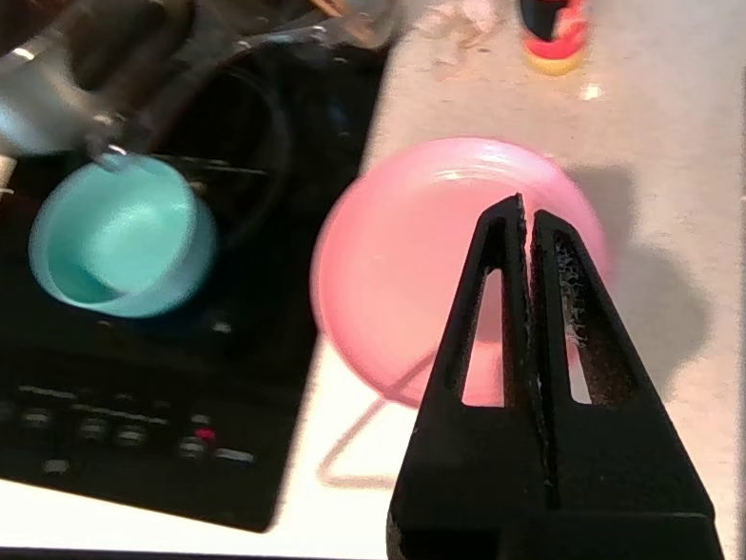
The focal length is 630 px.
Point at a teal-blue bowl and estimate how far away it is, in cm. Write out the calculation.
Position in the image: (122, 247)
Endpoints: (39, 212), (214, 258)
Size in pixels = √((214 − 39)² + (258 − 212)²) = 181 px
Physical size ≈ 12.2 cm
Distance from the camera = focal length × physical size ÷ size in pixels = 630 × 12.2 ÷ 181 = 42.5 cm
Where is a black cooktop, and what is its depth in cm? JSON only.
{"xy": [136, 327], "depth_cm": 45.8}
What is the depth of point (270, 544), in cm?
40.1
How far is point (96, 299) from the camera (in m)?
0.431
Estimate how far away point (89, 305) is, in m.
0.402
